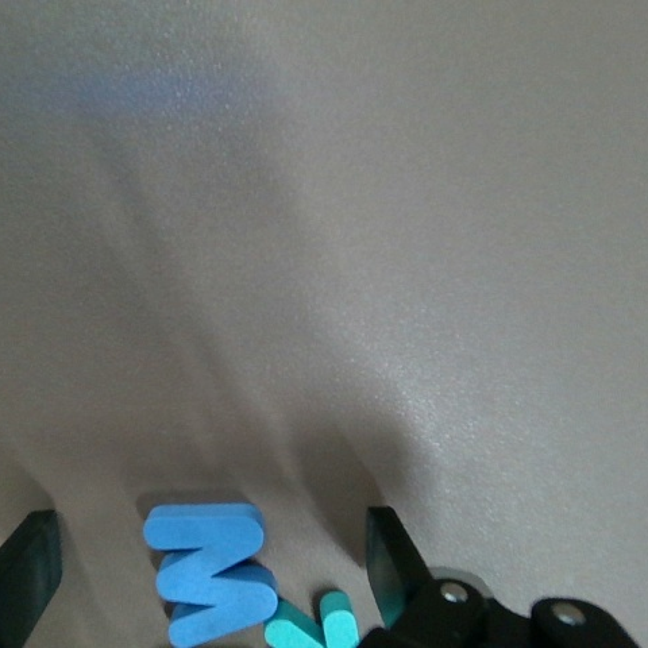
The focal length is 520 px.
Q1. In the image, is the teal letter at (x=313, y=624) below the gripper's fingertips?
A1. Yes

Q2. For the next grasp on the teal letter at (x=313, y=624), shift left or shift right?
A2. Right

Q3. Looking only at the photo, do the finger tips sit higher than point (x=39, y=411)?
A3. No

